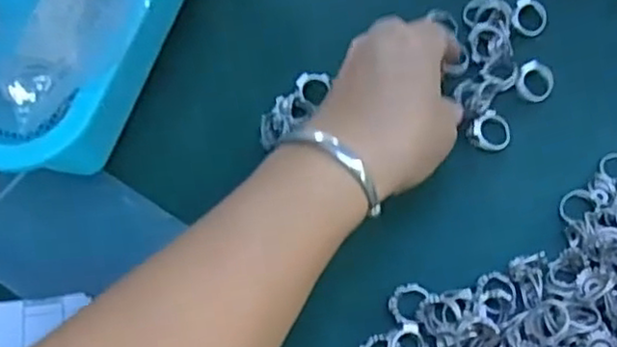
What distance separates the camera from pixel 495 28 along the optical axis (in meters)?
0.400

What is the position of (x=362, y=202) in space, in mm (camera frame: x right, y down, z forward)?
(25, 13, 282)

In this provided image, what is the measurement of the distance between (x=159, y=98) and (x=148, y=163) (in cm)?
4.0

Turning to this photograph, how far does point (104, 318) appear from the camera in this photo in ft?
0.810

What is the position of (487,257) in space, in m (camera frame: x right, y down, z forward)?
(0.104, 0.048, 0.367)

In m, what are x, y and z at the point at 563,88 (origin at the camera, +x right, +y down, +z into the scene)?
(0.154, -0.052, 0.382)

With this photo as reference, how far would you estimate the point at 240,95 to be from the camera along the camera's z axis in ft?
1.345

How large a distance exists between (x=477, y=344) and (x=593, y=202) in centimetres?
10.3

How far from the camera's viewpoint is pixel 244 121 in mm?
403

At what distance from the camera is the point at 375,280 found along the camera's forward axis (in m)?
0.351

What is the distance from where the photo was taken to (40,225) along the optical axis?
40.7 cm

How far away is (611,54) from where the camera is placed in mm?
387

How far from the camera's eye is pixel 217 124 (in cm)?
40.6

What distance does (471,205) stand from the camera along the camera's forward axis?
373 millimetres

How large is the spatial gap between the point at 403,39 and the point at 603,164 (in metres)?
0.139
